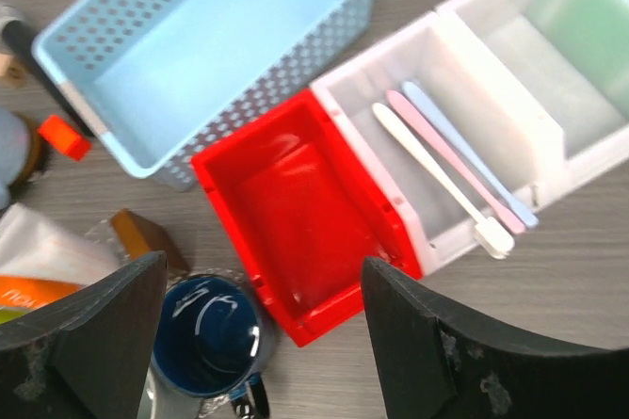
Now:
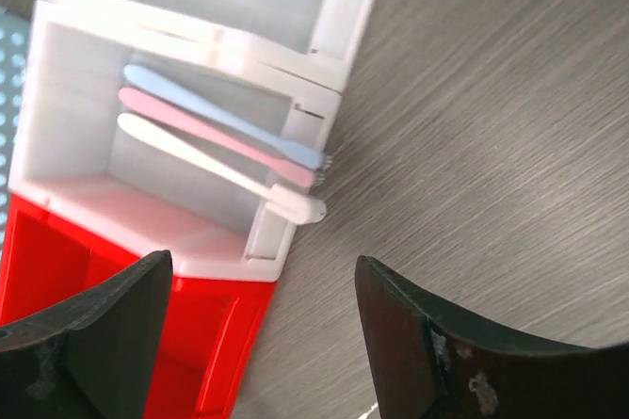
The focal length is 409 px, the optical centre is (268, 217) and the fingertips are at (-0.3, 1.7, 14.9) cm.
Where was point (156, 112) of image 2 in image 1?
[411, 119]
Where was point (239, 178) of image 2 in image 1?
[463, 197]
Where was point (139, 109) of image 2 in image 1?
[398, 109]
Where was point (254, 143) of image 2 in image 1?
[486, 184]
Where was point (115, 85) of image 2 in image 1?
[389, 86]
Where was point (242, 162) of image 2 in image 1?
[468, 189]
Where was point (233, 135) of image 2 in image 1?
[472, 169]
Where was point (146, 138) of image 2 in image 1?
[390, 128]
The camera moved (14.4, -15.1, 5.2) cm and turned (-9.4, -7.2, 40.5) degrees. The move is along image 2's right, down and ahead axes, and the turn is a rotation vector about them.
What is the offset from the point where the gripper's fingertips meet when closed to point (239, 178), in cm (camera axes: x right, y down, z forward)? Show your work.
Match in image 1: (463, 197)
Lens distortion: small
With the camera's turn undone = (463, 197) rotated by (9.4, 7.2, -40.5) degrees = (445, -26)
Parallax in x = 445 − 239 = 206 px
Pixels from centre = 445 − 268 = 177 px
Depth = (focal length × move right − pixels from centre × move ahead) / parallax = (409 × 14.4 − 177 × 5.2) / 206 = (5889.6 − 920.4) / 206 = 4969.2 / 206 = 24.1 cm
Right of the camera = (x − centre x) × depth / focal length = (239 − 268) × 24.1 / 409 = -1.7 cm
Down from the camera = (y − centre y) × depth / focal length = (178 − 217) × 24.1 / 409 = -2.3 cm
Offset = (right, down, depth) − fingertips = (-1.7, -2.3, 24.1) − (-0.3, 1.7, 14.9) = (-1.4, -4.0, 9.2) cm
Between the fingers? no
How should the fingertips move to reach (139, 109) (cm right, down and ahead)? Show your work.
Match in image 1: (398, 109)
Lens distortion: small
With the camera's turn undone = (398, 109) rotated by (9.4, 7.2, -40.5) degrees = (325, -53)
Parallax in x = 325 − 139 = 186 px
Pixels from centre = 325 − 268 = 57 px
Depth = (focal length × move right − pixels from centre × move ahead) / parallax = (409 × 14.4 − 57 × 5.2) / 186 = (5889.6 − 296.4) / 186 = 5593.2 / 186 = 30.1 cm
Right of the camera = (x − centre x) × depth / focal length = (139 − 268) × 30.1 / 409 = -9.5 cm
Down from the camera = (y − centre y) × depth / focal length = (109 − 217) × 30.1 / 409 = -7.9 cm
Offset = (right, down, depth) − fingertips = (-9.5, -7.9, 30.1) − (-0.3, 1.7, 14.9) = (-9.2, -9.6, 15.2) cm
Between the fingers? no
